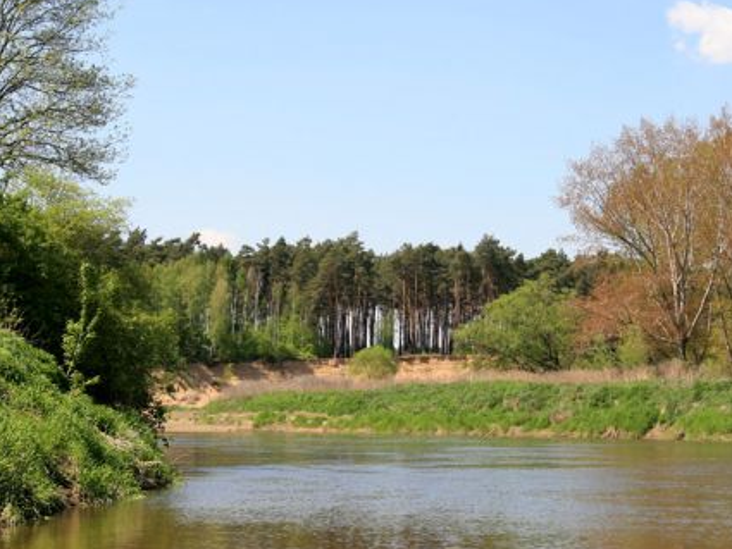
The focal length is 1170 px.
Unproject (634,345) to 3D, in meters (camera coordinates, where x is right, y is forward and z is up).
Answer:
(16.02, 69.78, -4.21)

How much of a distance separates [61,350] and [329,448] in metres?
17.4

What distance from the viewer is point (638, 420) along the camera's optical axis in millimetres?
50615

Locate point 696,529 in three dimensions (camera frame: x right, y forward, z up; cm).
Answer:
(520, 1843, -401)

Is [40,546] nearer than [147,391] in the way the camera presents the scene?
Yes

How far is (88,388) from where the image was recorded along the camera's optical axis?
1176 inches

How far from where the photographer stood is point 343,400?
221 feet

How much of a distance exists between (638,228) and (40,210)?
40.1m

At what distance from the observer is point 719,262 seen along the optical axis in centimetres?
6116

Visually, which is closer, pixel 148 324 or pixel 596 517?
pixel 596 517

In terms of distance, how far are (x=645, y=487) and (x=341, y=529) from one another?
394 inches

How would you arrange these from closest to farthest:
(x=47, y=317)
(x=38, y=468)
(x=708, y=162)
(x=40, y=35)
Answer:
(x=38, y=468)
(x=47, y=317)
(x=40, y=35)
(x=708, y=162)

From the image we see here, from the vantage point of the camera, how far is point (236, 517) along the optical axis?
2030cm

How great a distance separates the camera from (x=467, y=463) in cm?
3515

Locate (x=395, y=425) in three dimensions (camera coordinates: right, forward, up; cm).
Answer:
(153, 6118, -791)

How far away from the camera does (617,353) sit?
7779 cm

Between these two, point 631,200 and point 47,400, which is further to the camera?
point 631,200

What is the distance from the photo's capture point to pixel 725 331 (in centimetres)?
6437

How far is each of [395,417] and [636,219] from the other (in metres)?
17.2

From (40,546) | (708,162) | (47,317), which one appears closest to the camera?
(40,546)

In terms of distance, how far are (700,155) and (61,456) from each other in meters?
46.9

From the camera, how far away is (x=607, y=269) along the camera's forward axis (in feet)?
238

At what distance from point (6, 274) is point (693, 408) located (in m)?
31.9
